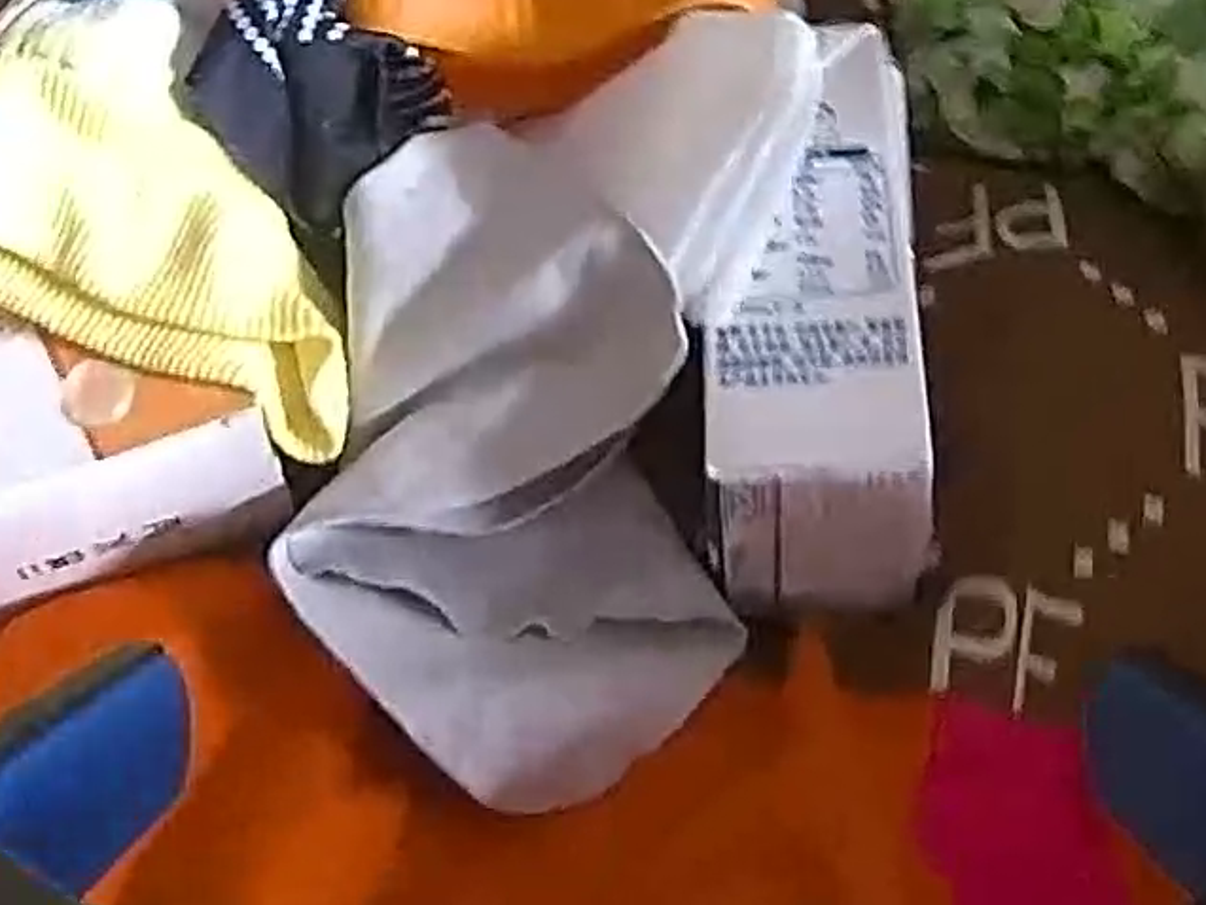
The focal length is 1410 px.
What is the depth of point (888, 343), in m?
0.249
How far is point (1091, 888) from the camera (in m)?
0.226
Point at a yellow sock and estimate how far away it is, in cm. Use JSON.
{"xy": [133, 235], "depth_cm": 25.0}
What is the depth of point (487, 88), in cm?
29.9
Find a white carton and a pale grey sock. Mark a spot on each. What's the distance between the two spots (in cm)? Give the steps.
White carton: at (815, 368), depth ≈ 24.7 cm
Pale grey sock: at (512, 519), depth ≈ 26.1 cm
Gap in the image plane ≈ 6.2 cm
Depth gap = 26.1 - 24.7 = 1.4 cm
Total distance = √(gap in the image plane² + depth gap²) = √(6.2² + 1.4²) = 6.4 cm
